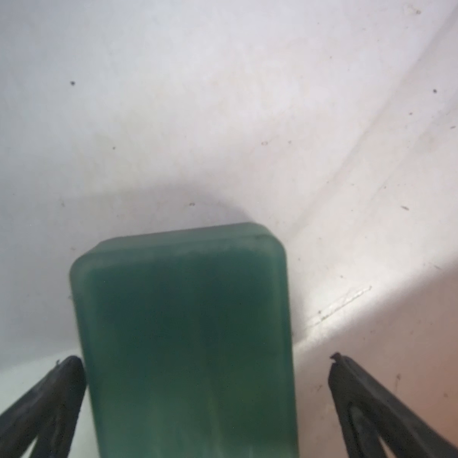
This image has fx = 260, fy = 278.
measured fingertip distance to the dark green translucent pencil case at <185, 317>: 2.9 centimetres
